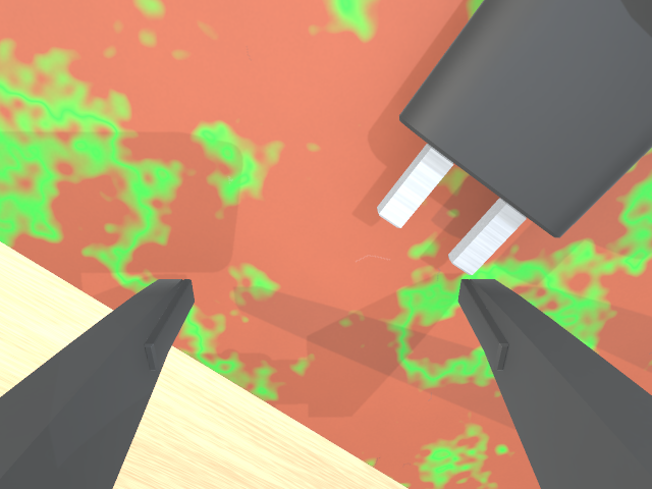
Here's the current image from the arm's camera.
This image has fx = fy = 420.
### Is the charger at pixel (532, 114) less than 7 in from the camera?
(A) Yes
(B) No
(A) Yes

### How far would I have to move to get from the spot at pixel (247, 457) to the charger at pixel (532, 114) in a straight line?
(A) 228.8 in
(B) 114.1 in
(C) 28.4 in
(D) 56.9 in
(D) 56.9 in

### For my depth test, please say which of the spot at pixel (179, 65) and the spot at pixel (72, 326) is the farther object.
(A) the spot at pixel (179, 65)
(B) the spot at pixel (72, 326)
(B) the spot at pixel (72, 326)

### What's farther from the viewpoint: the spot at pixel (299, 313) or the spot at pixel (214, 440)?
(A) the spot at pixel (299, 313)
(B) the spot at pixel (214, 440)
(B) the spot at pixel (214, 440)

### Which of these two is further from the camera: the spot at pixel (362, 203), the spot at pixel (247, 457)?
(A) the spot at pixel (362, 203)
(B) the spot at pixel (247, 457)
(B) the spot at pixel (247, 457)

